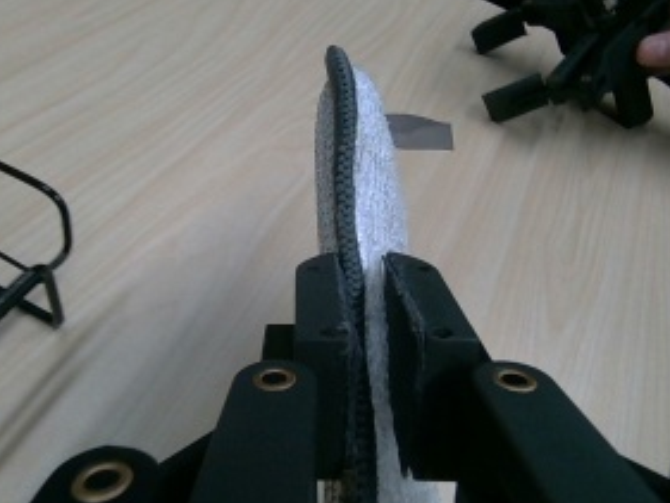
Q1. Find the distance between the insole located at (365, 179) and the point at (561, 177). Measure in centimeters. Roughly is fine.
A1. Just about 28 cm.

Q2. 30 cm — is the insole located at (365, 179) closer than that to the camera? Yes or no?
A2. Yes.

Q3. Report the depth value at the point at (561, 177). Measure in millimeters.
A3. I'd estimate 366 mm.

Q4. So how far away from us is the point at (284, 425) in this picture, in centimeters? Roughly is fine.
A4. I'd estimate 6 cm.

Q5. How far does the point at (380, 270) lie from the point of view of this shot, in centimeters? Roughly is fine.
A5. That's 12 cm.

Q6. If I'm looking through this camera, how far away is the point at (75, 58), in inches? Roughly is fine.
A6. The camera is 12 in from the point at (75, 58).

